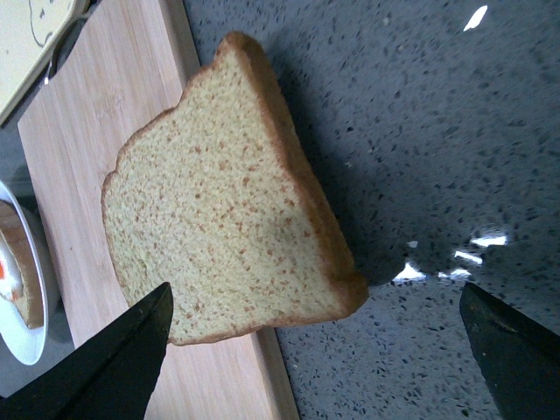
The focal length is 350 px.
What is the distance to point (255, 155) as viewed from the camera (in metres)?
0.129

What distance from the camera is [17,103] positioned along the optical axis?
337mm

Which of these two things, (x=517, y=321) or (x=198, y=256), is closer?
(x=517, y=321)

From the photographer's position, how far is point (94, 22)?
21.1 centimetres

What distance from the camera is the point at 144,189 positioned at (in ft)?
0.564

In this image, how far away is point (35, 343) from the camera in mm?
338

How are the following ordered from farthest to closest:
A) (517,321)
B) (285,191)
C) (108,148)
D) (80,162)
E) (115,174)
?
(80,162)
(108,148)
(115,174)
(285,191)
(517,321)

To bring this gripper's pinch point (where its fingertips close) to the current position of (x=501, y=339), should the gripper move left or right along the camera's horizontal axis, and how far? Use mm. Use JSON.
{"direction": "right", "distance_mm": 46}

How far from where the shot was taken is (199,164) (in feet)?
0.480

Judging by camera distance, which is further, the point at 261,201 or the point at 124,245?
the point at 124,245

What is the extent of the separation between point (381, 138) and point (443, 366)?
8.7 centimetres

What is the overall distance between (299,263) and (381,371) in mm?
62

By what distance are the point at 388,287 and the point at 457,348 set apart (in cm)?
3.1

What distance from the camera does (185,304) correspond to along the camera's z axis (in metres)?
0.164

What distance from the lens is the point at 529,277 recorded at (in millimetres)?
107

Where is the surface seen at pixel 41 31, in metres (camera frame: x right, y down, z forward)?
(-0.196, -0.150, 0.284)

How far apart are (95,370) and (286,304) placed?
7.4 cm

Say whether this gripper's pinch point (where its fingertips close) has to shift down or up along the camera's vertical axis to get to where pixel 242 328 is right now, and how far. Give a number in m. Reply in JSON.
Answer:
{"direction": "down", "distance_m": 0.024}

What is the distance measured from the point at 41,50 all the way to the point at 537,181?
0.357m

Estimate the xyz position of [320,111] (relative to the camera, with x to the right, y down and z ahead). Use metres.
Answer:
(0.016, -0.042, 0.142)

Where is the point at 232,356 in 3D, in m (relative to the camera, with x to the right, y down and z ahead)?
(-0.024, 0.072, 0.176)

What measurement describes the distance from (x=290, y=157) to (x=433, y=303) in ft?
0.242

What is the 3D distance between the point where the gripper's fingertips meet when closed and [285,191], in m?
0.039

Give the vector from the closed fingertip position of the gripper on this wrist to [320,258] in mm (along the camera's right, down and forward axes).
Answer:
(6, -7, 19)

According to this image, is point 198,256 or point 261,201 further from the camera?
point 198,256

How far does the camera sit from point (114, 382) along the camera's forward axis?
0.071 metres

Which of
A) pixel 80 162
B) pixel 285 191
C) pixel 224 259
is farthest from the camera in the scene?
pixel 80 162
